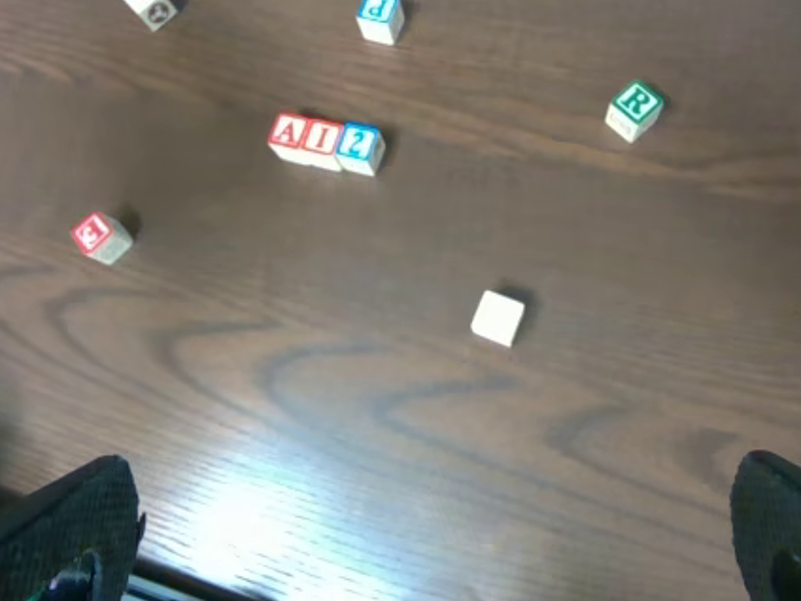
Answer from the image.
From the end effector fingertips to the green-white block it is 441 millimeters.
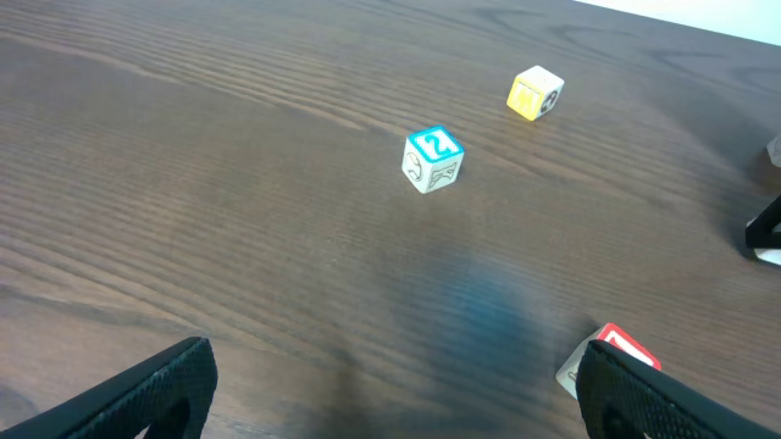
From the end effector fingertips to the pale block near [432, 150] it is 184 millimeters.
